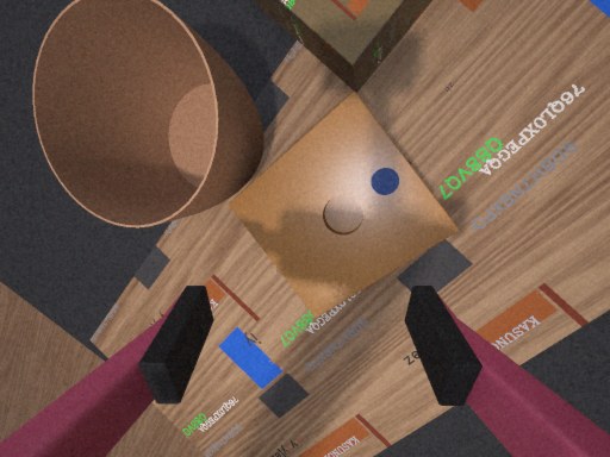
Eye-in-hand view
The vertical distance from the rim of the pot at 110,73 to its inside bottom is 8.3 cm.
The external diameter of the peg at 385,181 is 1.2 cm.
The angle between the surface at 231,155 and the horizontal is 88 degrees.
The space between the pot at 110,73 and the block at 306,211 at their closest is 0.5 cm.
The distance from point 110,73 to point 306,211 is 15.1 cm.
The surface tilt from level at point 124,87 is 82 degrees.
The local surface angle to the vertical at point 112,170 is 5 degrees.
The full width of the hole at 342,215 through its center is 2.2 cm.
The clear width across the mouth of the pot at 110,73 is 10.7 cm.
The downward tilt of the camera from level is 73 degrees.
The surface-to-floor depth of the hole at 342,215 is 0.7 cm.
